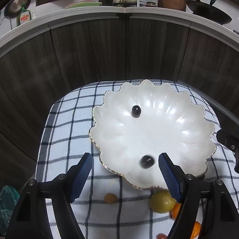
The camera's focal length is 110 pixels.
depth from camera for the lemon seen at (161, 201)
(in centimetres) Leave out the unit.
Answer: 14.1
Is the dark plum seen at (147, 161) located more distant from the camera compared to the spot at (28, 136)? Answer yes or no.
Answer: No.
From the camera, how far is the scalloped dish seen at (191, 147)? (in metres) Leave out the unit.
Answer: 0.229
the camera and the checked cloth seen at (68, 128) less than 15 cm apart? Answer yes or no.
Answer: No.
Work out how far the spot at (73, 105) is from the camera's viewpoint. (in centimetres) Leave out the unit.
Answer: 34.8
